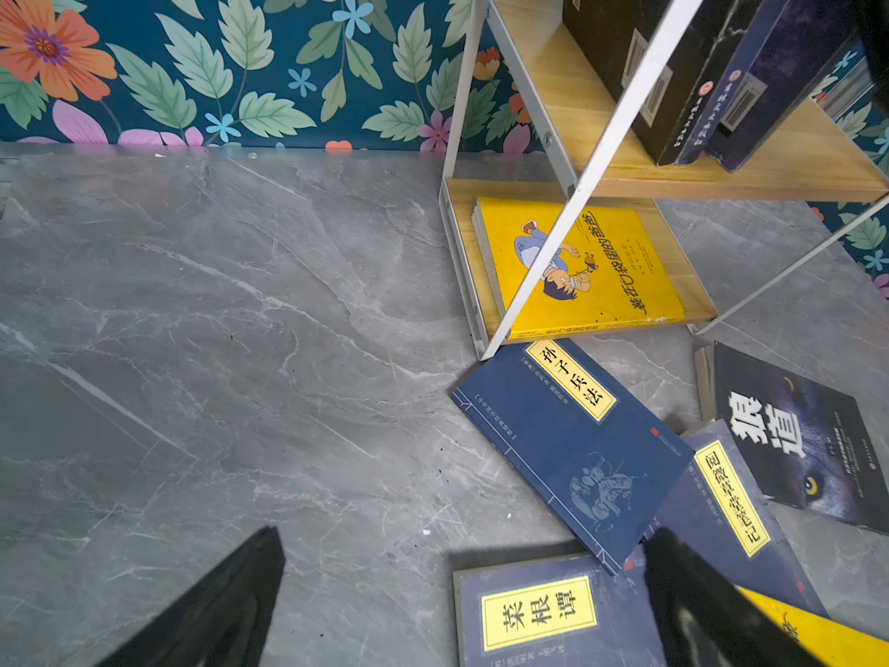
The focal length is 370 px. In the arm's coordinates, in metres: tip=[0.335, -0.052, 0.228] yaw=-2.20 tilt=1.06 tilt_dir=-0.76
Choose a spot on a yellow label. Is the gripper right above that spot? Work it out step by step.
Yellow label: pixel (545, 610)
Going straight down, the gripper lands at: (402, 579)
Offset right in the picture ≈ 0.107 m
Offset up in the picture ≈ -0.019 m
Picture right, in the arm's axes = (cos(yaw), sin(yaw)) = (cos(-2.20), sin(-2.20)) = (-0.589, -0.808)
Picture up, in the arm's axes = (-sin(yaw), cos(yaw)) = (0.808, -0.589)
Move = offset right · picture right + offset up · picture up = 0.107 · (-0.589, -0.808) + (-0.019) · (0.808, -0.589) = (-0.078, -0.075) m
New position = tip + move = (0.335, -0.052) + (-0.078, -0.075) = (0.257, -0.127) m
Length of the move = √((-0.078)² + (-0.075)²) = 0.108 m
Lined up (within 0.02 m)? 0.108 ≥ 0.02, so no
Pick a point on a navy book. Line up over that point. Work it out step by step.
Navy book: pixel (597, 454)
Going straight down, the gripper lands at: (402, 579)
Offset right in the picture ≈ 0.162 m
Offset up in the picture ≈ 0.087 m
Picture right, in the arm's axes = (cos(yaw), sin(yaw)) = (cos(-2.20), sin(-2.20)) = (-0.589, -0.808)
Picture up, in the arm's axes = (-sin(yaw), cos(yaw)) = (0.808, -0.589)
Move = offset right · picture right + offset up · picture up = 0.162 · (-0.589, -0.808) + 0.087 · (0.808, -0.589) = (-0.025, -0.182) m
New position = tip + move = (0.335, -0.052) + (-0.025, -0.182) = (0.310, -0.234) m
Length of the move = √((-0.025)² + (-0.182)²) = 0.184 m
Lined up before moving (within 0.02 m)? 0.184 ≥ 0.02, so no
